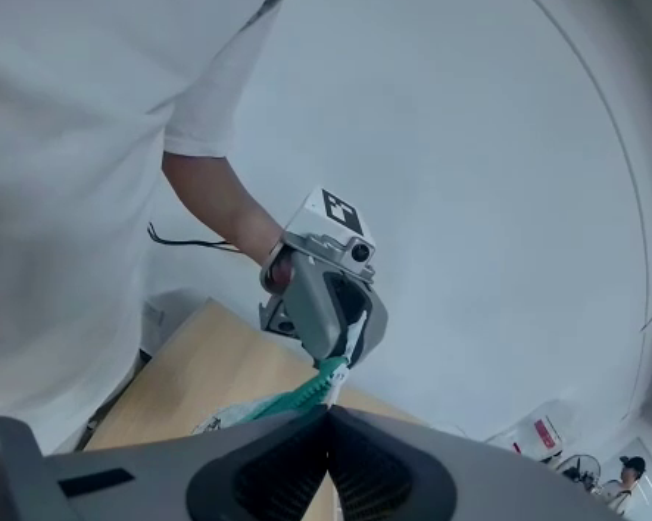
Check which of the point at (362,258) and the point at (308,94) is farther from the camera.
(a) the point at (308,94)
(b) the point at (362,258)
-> a
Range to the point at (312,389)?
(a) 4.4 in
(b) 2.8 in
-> a
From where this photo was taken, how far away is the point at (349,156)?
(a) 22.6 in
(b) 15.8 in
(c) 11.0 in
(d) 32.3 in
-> a
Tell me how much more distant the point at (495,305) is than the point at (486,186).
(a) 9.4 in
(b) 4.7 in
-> b
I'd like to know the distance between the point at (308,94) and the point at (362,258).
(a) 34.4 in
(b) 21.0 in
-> b
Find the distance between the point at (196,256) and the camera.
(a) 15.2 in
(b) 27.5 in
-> b
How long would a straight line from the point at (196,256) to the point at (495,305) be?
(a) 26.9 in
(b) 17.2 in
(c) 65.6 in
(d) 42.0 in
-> d
